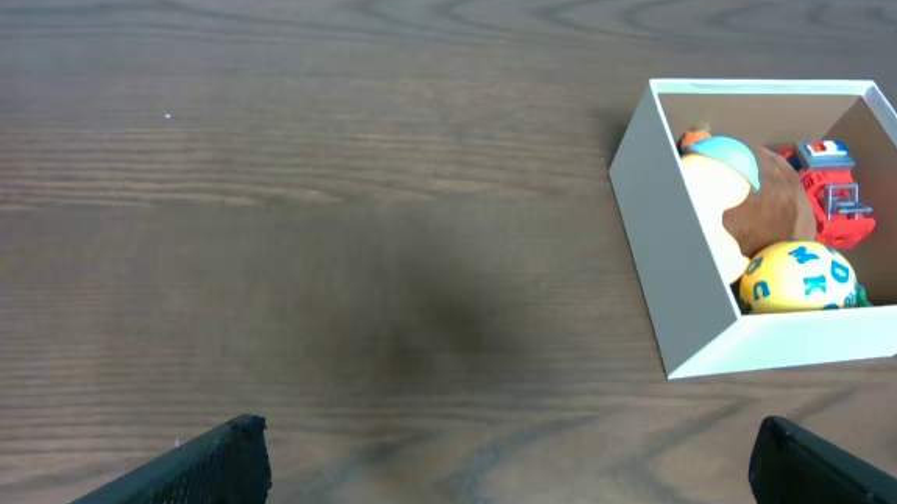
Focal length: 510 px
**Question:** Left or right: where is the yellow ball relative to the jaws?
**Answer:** right

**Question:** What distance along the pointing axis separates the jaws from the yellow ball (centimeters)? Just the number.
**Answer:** 20.6

